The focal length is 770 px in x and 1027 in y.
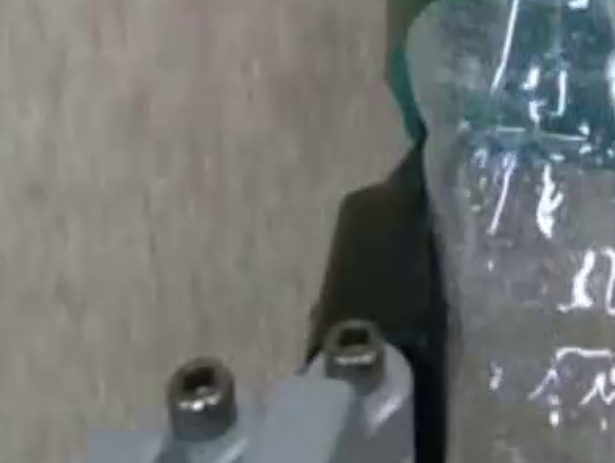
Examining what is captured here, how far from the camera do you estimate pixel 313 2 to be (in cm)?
16.6

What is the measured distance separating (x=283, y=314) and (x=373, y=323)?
5.7cm

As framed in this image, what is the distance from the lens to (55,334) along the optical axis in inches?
5.90

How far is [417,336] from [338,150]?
68mm

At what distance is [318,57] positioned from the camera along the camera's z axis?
0.163 metres

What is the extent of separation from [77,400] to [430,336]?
0.077 meters

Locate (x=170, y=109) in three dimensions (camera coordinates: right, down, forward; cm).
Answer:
(-2.6, -1.8, 16.0)

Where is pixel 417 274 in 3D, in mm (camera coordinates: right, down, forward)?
(15, 4, 101)

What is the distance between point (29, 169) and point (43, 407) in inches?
1.35

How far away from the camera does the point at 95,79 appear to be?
0.162 meters

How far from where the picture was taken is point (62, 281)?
5.99 inches

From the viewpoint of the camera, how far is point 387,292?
0.328 feet

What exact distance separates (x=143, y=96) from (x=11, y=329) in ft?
0.132

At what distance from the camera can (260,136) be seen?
0.159 m

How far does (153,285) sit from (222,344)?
1.6cm

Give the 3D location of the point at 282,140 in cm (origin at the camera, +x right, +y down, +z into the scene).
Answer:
(-0.4, -1.4, 15.8)

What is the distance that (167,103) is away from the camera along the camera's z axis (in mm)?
161

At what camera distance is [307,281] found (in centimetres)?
15.0
